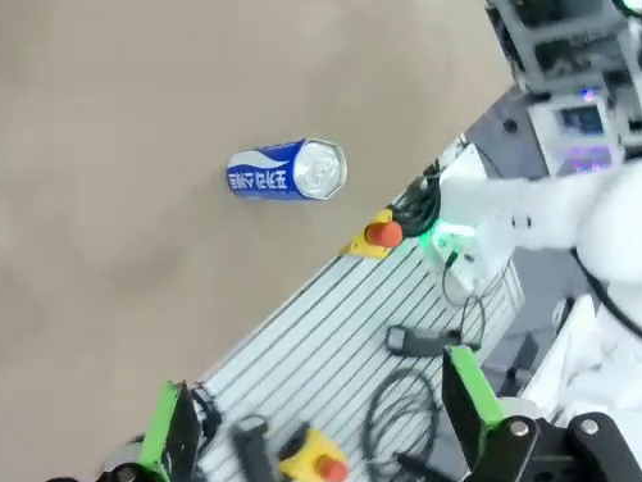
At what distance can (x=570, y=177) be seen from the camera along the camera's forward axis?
0.65 metres

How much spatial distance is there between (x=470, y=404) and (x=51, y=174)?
1.289ft

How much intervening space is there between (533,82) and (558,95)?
0.17 metres

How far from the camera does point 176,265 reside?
1.448ft

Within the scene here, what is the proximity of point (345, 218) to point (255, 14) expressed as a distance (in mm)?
263

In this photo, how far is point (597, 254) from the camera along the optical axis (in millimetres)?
537

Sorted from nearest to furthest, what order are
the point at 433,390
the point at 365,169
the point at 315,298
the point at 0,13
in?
1. the point at 0,13
2. the point at 365,169
3. the point at 315,298
4. the point at 433,390

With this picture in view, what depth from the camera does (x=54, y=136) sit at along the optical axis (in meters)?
0.36

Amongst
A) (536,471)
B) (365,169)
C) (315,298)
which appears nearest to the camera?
(536,471)

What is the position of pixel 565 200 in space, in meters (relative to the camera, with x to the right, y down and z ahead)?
(0.368, -0.062, 0.629)

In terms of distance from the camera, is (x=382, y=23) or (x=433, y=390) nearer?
(x=382, y=23)

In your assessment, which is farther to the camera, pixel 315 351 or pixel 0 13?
pixel 315 351

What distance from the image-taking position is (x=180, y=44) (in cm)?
42.7

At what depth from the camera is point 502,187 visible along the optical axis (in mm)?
737

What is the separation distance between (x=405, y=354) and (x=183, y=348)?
1.462ft

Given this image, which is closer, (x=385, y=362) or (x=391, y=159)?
(x=391, y=159)

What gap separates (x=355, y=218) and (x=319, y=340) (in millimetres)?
230

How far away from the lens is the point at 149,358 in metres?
0.43

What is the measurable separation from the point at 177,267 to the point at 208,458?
32.1cm

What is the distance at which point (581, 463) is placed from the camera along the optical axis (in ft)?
0.28

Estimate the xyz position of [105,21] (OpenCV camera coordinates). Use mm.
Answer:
(-206, -213, 379)

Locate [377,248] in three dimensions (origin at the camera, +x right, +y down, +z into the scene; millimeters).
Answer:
(85, 10, 692)

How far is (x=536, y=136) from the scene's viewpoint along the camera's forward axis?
2.77m
